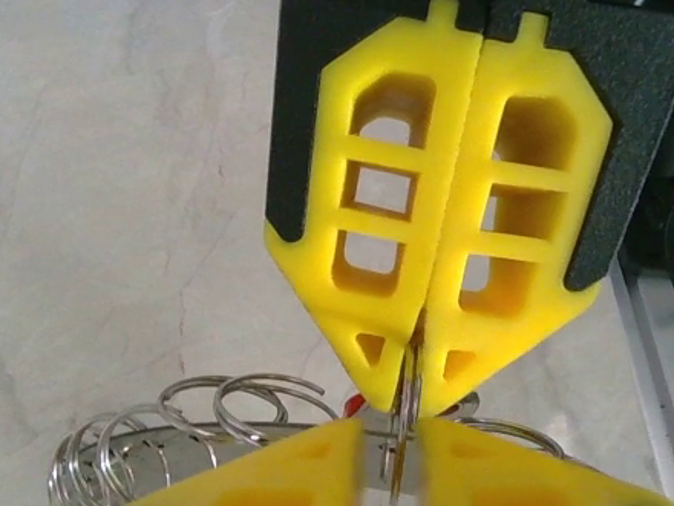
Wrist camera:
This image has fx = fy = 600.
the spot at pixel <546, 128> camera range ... 8.2 centimetres
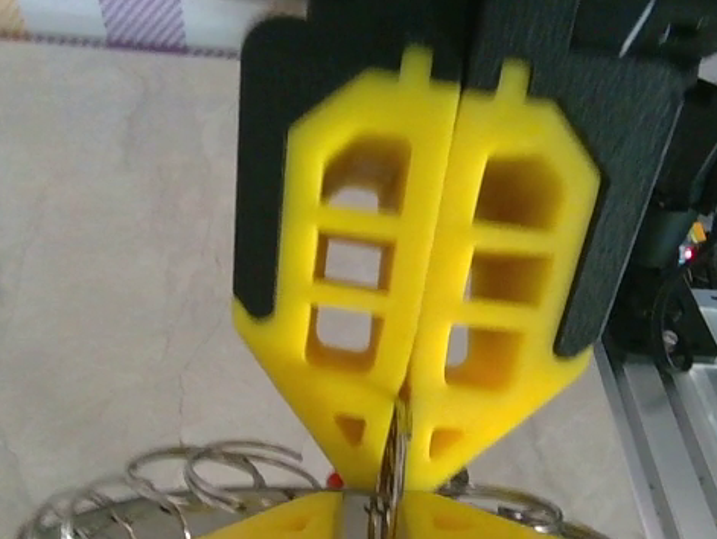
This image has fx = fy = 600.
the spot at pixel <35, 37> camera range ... 67.5 centimetres
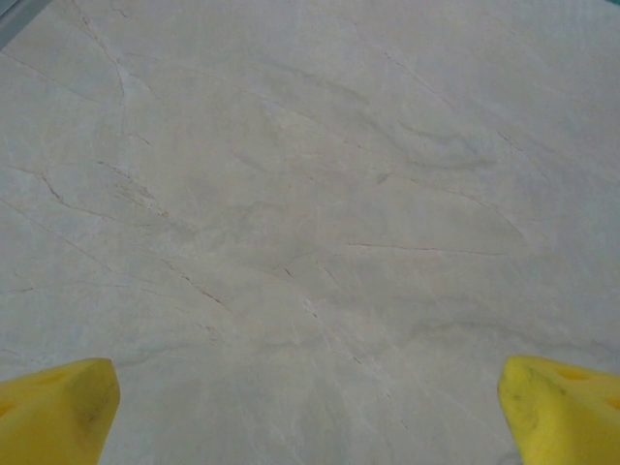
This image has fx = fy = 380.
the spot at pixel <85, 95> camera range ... 23.5 centimetres
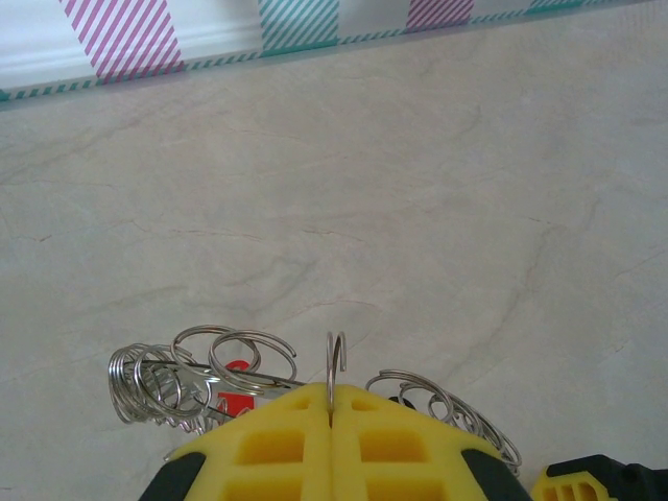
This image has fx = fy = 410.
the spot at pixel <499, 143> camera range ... 38.5 centimetres
